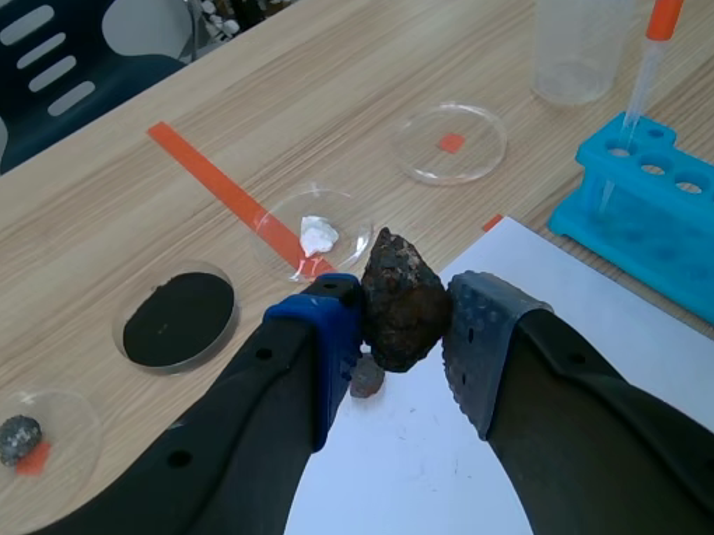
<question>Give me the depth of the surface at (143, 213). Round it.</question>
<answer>46 centimetres, roughly.</answer>
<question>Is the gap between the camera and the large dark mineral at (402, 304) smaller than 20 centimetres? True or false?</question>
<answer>true</answer>
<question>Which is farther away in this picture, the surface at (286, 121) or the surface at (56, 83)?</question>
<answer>The surface at (56, 83) is farther.</answer>
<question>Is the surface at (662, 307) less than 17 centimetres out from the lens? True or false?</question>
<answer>false</answer>
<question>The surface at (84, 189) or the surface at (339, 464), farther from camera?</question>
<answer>The surface at (84, 189) is more distant.</answer>
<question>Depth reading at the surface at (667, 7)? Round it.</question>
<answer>The depth is 27 centimetres.</answer>
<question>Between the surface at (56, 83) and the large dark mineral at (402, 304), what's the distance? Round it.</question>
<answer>Somewhere around 121 centimetres.</answer>
